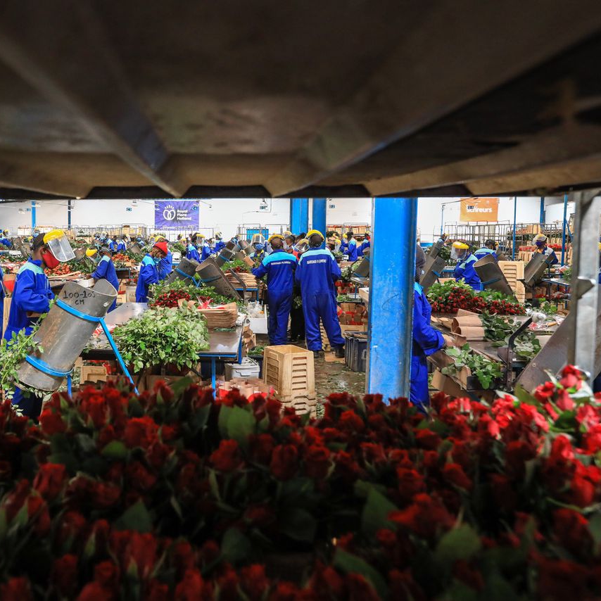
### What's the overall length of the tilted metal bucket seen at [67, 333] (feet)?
Roughly 2.3 feet.

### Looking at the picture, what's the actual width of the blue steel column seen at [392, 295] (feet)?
Roughly 0.8 feet.

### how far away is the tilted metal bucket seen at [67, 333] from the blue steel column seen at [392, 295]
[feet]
Roughly 6.4 feet.

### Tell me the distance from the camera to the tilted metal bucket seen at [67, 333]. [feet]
Roughly 12.7 feet.

